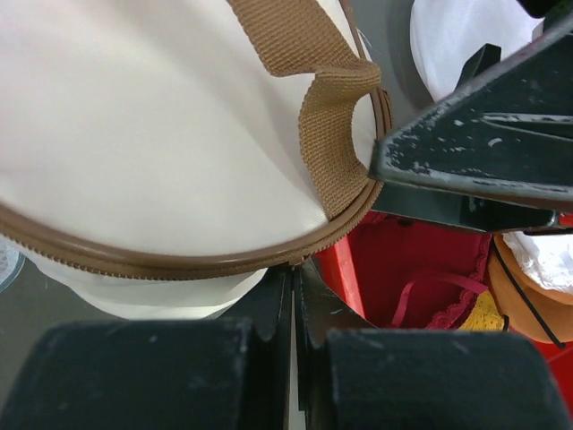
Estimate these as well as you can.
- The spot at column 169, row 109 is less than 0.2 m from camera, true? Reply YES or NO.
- YES
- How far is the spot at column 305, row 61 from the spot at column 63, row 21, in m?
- It's about 0.075 m.
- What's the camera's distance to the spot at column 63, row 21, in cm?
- It's 10.6 cm away.
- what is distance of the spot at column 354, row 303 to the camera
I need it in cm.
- It's 25.7 cm away.
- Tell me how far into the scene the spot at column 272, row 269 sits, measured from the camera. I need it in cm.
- Looks like 12.0 cm.
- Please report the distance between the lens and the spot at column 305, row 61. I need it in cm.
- 10.3 cm, roughly.
